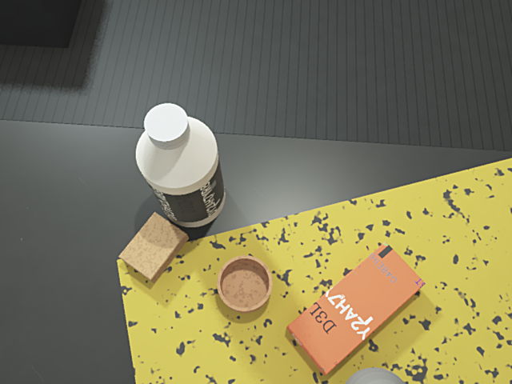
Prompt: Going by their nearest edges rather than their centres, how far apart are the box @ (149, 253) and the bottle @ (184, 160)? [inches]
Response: ~0.2 inches

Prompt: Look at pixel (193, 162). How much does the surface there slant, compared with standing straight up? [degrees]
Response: ~33°

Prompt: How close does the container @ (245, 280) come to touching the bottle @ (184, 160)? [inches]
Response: ~1.8 inches

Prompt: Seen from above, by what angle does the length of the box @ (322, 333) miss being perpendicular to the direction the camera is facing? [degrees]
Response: ~39°

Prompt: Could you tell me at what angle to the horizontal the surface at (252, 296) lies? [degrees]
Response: ~0°

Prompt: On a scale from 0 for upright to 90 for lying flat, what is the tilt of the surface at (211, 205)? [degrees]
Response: ~0°

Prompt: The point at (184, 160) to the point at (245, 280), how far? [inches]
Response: ~5.4 inches

